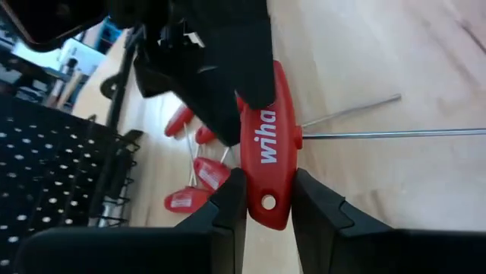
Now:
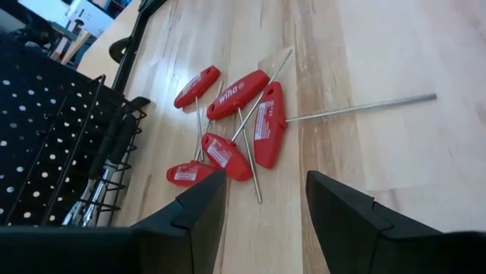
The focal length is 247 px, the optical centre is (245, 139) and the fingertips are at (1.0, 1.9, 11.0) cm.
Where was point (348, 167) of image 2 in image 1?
[330, 173]
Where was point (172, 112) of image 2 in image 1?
[164, 141]
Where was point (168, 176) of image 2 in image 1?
[165, 205]
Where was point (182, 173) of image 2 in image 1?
[178, 200]
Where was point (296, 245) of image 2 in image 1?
[293, 255]
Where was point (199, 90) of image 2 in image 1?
[186, 116]
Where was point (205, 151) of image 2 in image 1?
[197, 176]
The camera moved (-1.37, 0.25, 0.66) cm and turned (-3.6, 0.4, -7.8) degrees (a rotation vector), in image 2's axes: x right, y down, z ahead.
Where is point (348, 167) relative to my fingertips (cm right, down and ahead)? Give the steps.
Match in image 1: (330, 173)
Lens distortion: small
Without the rotation = (330, 173) rotated by (3.6, -0.4, 7.8) degrees = (323, 168)
Parallax in x = 323 - 348 = -25 px
Pixels from centre = 323 - 245 = 78 px
Depth = (focal length × move right - pixels from centre × move ahead) / parallax = (247 × (-1.37) - 78 × 0.66) / (-25) = (-338.39 - 51.48) / (-25) = -389.87 / (-25) = 15.6 cm
Right of the camera = (x - centre x) × depth / focal length = (348 - 245) × 15.6 / 247 = 6.5 cm
Down from the camera = (y - centre y) × depth / focal length = (167 - 139) × 15.6 / 247 = 1.8 cm
Offset = (right, down, depth) - fingertips = (6.5, 1.8, 15.6) - (1.0, 1.9, 11.0) = (5.5, -0.1, 4.6) cm
Between the fingers? no
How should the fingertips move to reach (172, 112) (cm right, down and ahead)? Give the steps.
Match in image 1: (164, 141)
Lens distortion: small
Without the rotation = (164, 141) rotated by (3.6, -0.4, 7.8) degrees = (163, 114)
Parallax in x = 163 - 172 = -9 px, too small to triangulate
Depth ≈ 34.3 cm
Right of the camera = (x - centre x) × depth / focal length = (172 - 245) × 34.3 / 247 = -10.1 cm
Down from the camera = (y - centre y) × depth / focal length = (112 - 139) × 34.3 / 247 = -3.7 cm
Offset = (right, down, depth) - fingertips = (-10.1, -3.7, 34.3) - (1.0, 1.9, 11.0) = (-11.1, -5.6, 23.3) cm
Between the fingers? no
